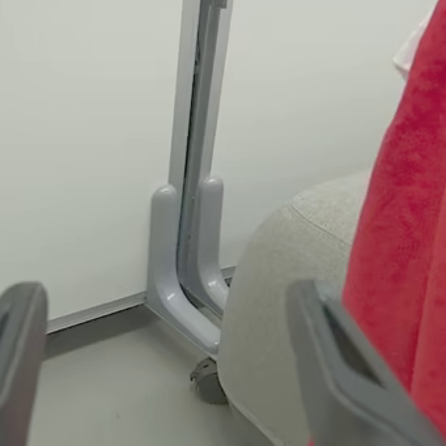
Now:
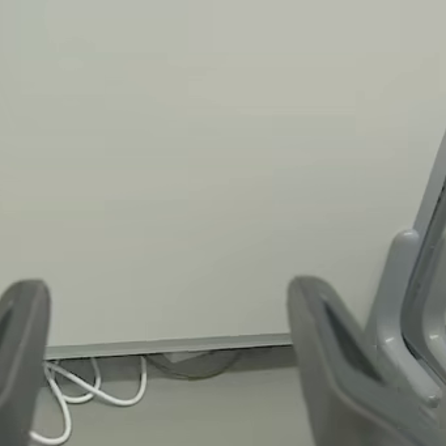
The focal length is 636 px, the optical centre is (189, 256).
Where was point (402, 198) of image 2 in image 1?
[153, 154]
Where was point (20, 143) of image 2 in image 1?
out of view
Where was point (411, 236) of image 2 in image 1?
[168, 191]
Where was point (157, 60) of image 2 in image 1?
out of view
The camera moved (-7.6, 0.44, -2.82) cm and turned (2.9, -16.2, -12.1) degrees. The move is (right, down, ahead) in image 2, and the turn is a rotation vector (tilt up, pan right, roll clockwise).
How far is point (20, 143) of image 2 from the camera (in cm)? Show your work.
In image 1: out of view, so can't triangulate
Depth ≈ 65.3 cm
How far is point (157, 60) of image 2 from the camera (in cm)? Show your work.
In image 1: out of view, so can't triangulate
Depth ≈ 65.0 cm
